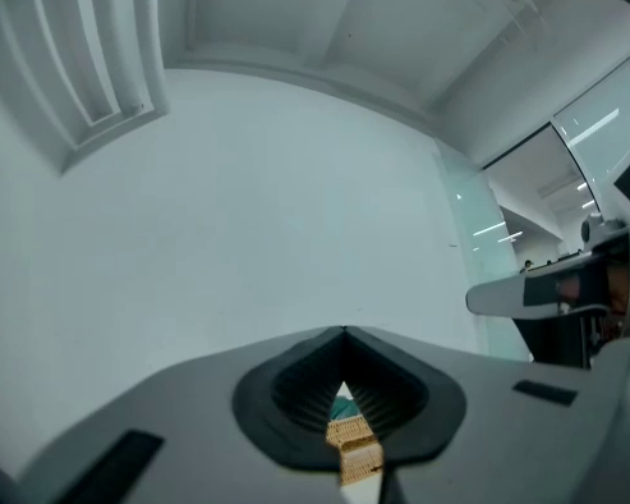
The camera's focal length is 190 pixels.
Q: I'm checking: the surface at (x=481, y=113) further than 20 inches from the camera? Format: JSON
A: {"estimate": true}
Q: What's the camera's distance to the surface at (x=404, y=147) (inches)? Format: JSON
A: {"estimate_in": 47.7}
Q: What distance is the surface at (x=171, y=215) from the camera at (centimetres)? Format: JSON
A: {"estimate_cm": 65.9}
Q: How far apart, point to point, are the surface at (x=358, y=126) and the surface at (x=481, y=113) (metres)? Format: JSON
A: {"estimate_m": 2.009}
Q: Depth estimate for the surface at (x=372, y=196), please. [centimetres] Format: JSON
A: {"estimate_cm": 96.8}
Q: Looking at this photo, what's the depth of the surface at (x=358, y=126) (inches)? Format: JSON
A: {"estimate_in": 43.7}
